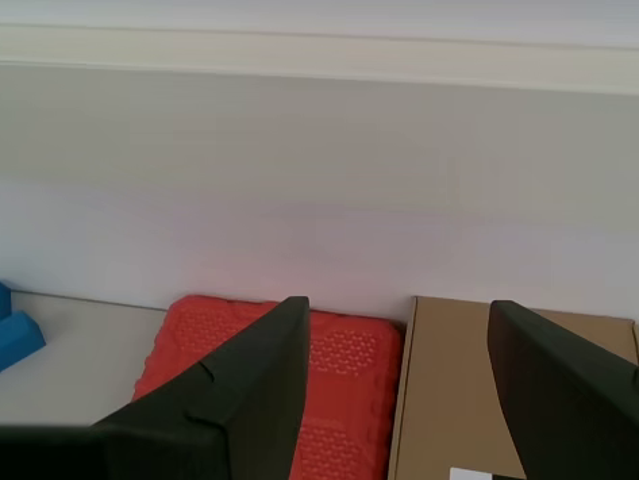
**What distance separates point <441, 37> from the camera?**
Depth: 0.311 metres.

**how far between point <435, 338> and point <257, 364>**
I'd say 0.373 metres.

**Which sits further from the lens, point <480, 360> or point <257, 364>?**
I'd go with point <480, 360>.

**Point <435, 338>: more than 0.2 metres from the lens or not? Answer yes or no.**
Yes.

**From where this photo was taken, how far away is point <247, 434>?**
Roughly 0.065 metres from the viewpoint.

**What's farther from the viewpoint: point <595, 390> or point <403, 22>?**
It's point <403, 22>.

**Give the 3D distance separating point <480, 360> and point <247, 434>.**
It comes to 0.378 metres.

